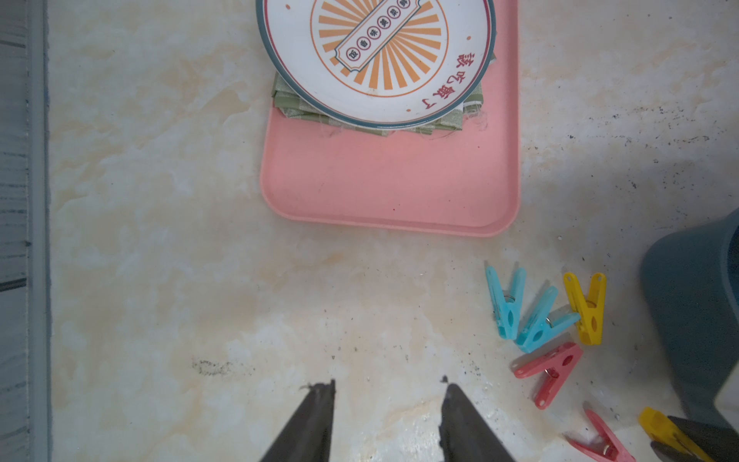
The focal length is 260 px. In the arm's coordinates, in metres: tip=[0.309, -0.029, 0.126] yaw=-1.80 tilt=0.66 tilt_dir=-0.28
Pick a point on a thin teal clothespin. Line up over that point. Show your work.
Thin teal clothespin: at (506, 310)
Going straight down, the gripper lands at: (371, 340)
Gap right in the picture ≈ 0.106 m
Gap up in the picture ≈ 0.022 m
Picture right, in the arm's axes = (cos(yaw), sin(yaw)) = (cos(-1.80), sin(-1.80)) = (-0.227, -0.974)
Picture up, in the arm's axes = (-sin(yaw), cos(yaw)) = (0.974, -0.227)
Move = gap right × picture right + gap up × picture up = 0.106 × (-0.227, -0.974) + 0.022 × (0.974, -0.227) = (-0.003, -0.108) m
New position = tip + move = (0.309, -0.029) + (-0.003, -0.108) = (0.306, -0.137) m
Distance to move = √((-0.003)² + (-0.108)²) = 0.108 m
Lined up already (within 0.02 m)? 0.108 ≥ 0.02, so no
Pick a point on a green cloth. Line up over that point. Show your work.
Green cloth: at (293, 106)
Going straight down, the gripper lands at: (371, 340)
Gap right in the picture ≈ -0.066 m
Gap up in the picture ≈ 0.179 m
Picture right, in the arm's axes = (cos(yaw), sin(yaw)) = (cos(-1.80), sin(-1.80)) = (-0.227, -0.974)
Picture up, in the arm's axes = (-sin(yaw), cos(yaw)) = (0.974, -0.227)
Move = gap right × picture right + gap up × picture up = -0.066 × (-0.227, -0.974) + 0.179 × (0.974, -0.227) = (0.189, 0.024) m
New position = tip + move = (0.309, -0.029) + (0.189, 0.024) = (0.498, -0.005) m
Distance to move = √(0.189² + 0.024²) = 0.191 m
Lined up already (within 0.02 m)? 0.191 ≥ 0.02, so no
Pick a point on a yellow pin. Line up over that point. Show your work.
Yellow pin: at (589, 307)
Going straight down, the gripper lands at: (371, 340)
Gap right in the picture ≈ 0.176 m
Gap up in the picture ≈ 0.024 m
Picture right, in the arm's axes = (cos(yaw), sin(yaw)) = (cos(-1.80), sin(-1.80)) = (-0.227, -0.974)
Picture up, in the arm's axes = (-sin(yaw), cos(yaw)) = (0.974, -0.227)
Move = gap right × picture right + gap up × picture up = 0.176 × (-0.227, -0.974) + 0.024 × (0.974, -0.227) = (-0.017, -0.177) m
New position = tip + move = (0.309, -0.029) + (-0.017, -0.177) = (0.292, -0.206) m
Distance to move = √((-0.017)² + (-0.177)²) = 0.178 m
Lined up already (within 0.02 m)? 0.178 ≥ 0.02, so no
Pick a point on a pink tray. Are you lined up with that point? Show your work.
Pink tray: at (442, 181)
Going straight down, the gripper lands at: (371, 340)
Gap right in the picture ≈ 0.062 m
Gap up in the picture ≈ 0.125 m
Picture right, in the arm's axes = (cos(yaw), sin(yaw)) = (cos(-1.80), sin(-1.80)) = (-0.227, -0.974)
Picture up, in the arm's axes = (-sin(yaw), cos(yaw)) = (0.974, -0.227)
Move = gap right × picture right + gap up × picture up = 0.062 × (-0.227, -0.974) + 0.125 × (0.974, -0.227) = (0.108, -0.089) m
New position = tip + move = (0.309, -0.029) + (0.108, -0.089) = (0.417, -0.118) m
Distance to move = √(0.108² + (-0.089)²) = 0.140 m
Lined up (within 0.02 m)? 0.140 ≥ 0.02, so no
